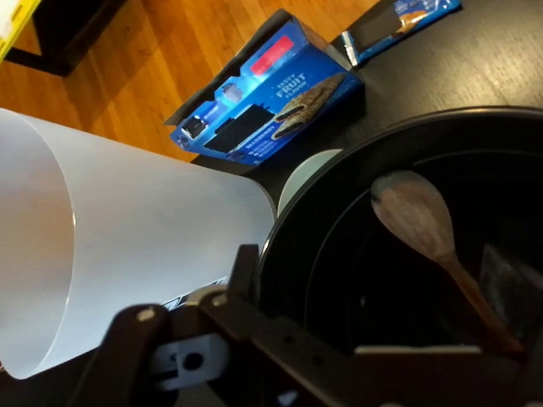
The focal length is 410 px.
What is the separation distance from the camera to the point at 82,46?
211.3 centimetres

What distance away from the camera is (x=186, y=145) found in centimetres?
50.3

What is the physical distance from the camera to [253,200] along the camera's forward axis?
22.85 inches

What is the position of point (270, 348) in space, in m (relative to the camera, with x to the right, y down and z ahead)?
(0.000, 0.031, 0.088)

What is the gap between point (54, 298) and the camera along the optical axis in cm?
47.7

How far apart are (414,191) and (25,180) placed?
40.2 cm

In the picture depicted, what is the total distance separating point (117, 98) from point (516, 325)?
2047 mm

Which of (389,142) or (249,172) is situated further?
(249,172)

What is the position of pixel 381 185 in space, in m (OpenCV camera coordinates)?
(0.076, -0.012, 0.283)

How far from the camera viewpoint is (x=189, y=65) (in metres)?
1.69

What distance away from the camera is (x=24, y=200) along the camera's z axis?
0.47m

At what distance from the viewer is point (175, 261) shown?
0.42 m

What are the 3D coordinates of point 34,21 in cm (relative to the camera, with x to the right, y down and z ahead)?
(-121.5, -94.0, 221.7)

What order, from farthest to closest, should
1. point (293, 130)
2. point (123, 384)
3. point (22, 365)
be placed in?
point (293, 130) → point (22, 365) → point (123, 384)

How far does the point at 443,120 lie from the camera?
21.9cm

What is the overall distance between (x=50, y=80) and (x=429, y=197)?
247.2cm

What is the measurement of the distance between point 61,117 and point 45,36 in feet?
1.33

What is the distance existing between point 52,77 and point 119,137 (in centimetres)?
68.5

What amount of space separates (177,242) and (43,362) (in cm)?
15.2

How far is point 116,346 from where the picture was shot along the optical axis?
0.10 m

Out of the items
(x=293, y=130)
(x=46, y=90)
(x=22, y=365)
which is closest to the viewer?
(x=22, y=365)

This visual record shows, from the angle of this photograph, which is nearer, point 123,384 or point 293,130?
point 123,384

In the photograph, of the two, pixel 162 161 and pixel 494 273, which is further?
pixel 162 161
